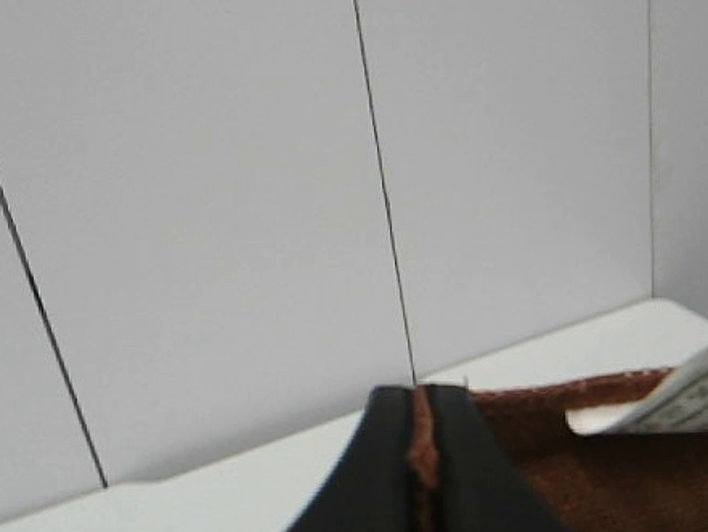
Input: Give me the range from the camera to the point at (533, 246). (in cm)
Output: 107.4 centimetres
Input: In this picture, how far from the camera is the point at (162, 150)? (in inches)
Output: 33.0 inches
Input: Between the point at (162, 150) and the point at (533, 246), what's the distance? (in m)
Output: 0.512 metres
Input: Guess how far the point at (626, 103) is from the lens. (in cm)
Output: 105.2 centimetres
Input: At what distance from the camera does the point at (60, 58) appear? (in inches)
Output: 30.5 inches
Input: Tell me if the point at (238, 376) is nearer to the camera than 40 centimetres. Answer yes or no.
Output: no
